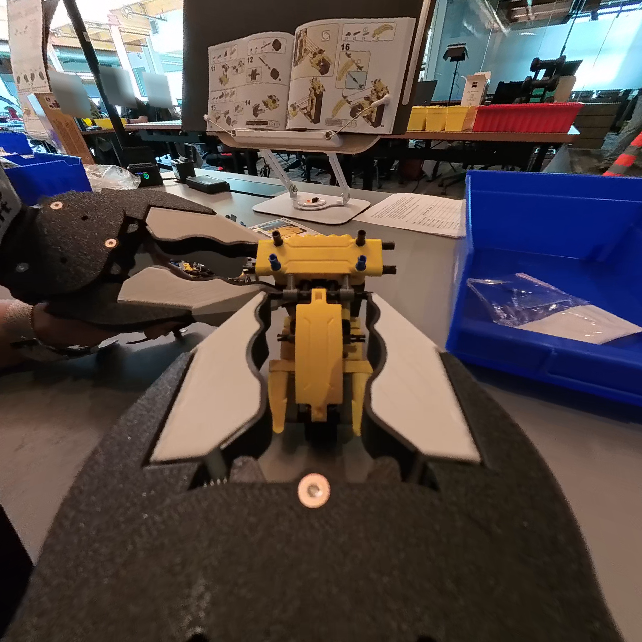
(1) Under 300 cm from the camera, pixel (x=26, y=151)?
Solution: yes
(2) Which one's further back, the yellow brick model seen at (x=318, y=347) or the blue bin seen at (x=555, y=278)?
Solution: the blue bin
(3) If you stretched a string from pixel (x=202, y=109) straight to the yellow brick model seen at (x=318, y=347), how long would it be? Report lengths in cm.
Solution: approx. 61.0 cm
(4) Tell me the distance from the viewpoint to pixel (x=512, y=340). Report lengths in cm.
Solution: approx. 18.6 cm
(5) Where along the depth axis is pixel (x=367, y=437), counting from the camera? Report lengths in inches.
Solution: approx. 3.1 in
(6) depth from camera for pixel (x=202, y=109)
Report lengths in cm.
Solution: approx. 51.6 cm
